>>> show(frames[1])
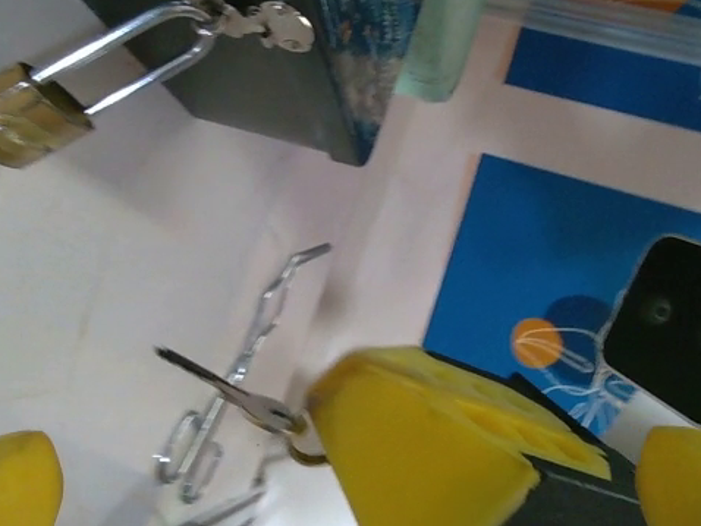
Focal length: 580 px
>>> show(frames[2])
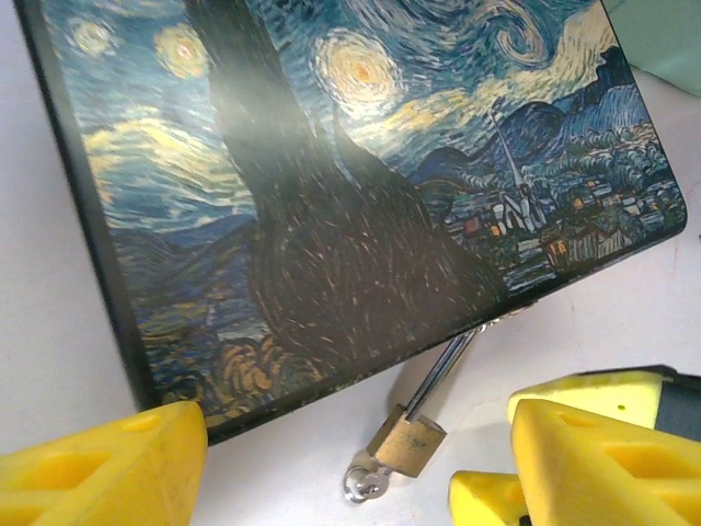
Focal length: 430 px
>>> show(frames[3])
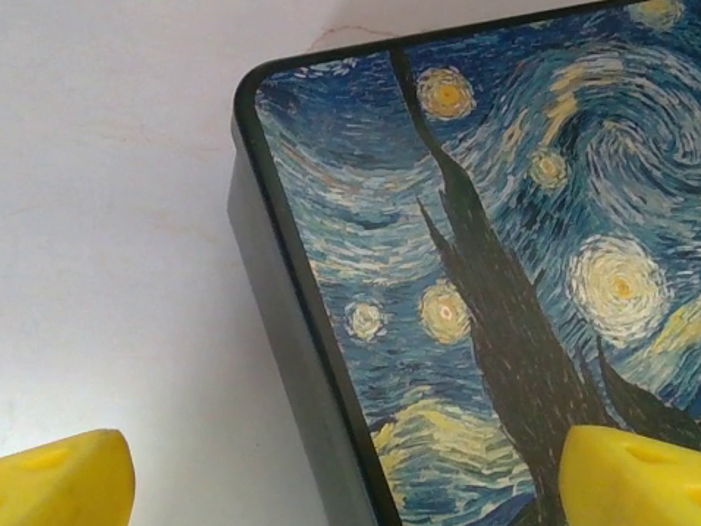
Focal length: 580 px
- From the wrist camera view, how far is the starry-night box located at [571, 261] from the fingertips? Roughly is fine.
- 10 cm
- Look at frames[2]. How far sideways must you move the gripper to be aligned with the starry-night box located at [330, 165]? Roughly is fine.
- left 1 cm
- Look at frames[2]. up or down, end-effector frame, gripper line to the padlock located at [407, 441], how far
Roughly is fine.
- down 9 cm
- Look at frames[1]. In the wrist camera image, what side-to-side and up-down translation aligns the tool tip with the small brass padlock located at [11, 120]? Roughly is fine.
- left 9 cm / up 3 cm
